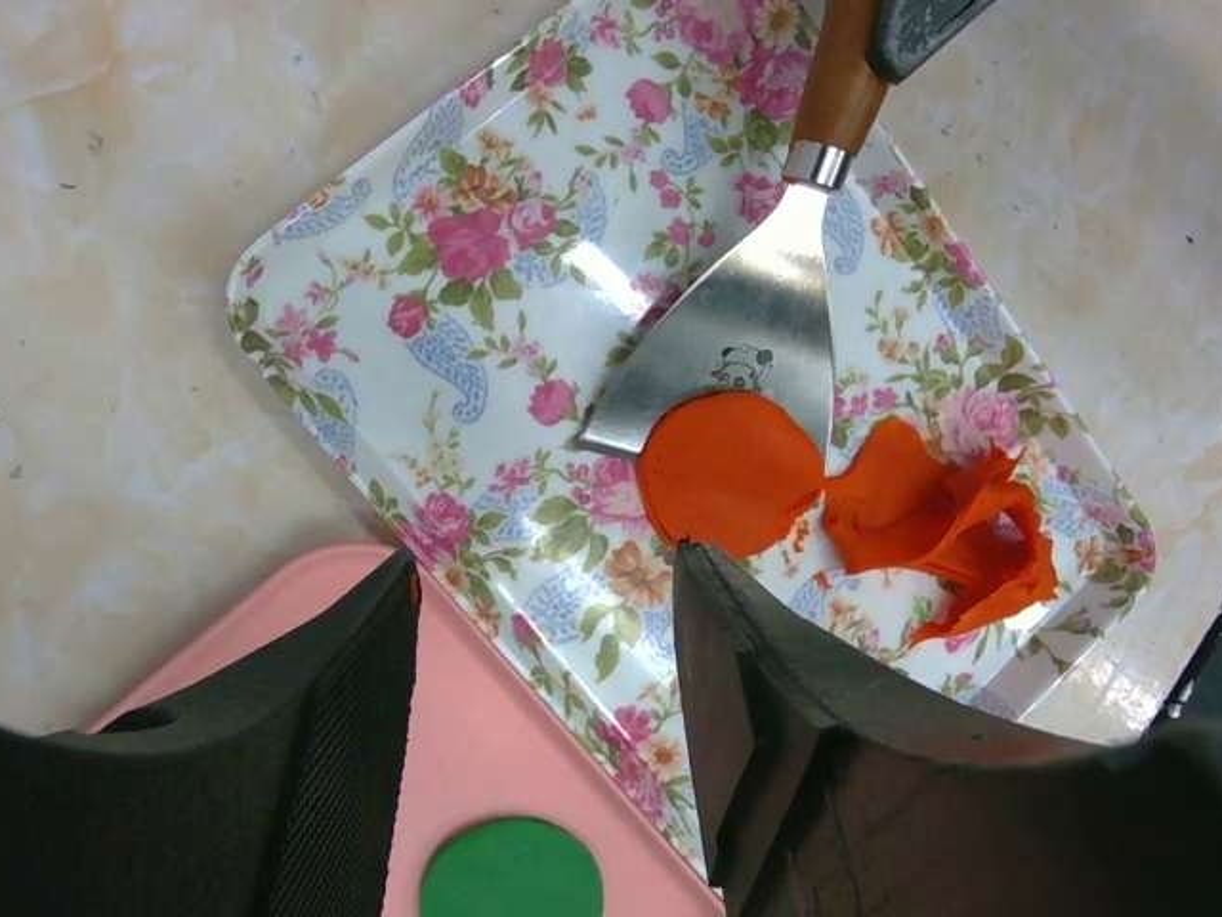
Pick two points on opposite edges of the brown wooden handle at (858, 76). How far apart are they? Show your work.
True size ≈ 2.3 cm
Opposite edges: (812, 65), (889, 85)
Size in pixels = √((889 - 812)² + (85 - 65)²) = 80 px
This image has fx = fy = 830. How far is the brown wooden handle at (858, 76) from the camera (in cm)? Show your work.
Depth = focal length × true size / size in pixels = 830 × 2.3 / 80 = 23.9 cm
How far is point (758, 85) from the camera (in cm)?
28.8
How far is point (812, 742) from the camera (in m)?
0.081
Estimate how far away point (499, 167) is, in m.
0.269
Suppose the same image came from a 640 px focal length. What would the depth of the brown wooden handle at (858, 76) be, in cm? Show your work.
Depth = focal length × true size / size in pixels = 640 × 2.3 / 80 = 18.4 cm
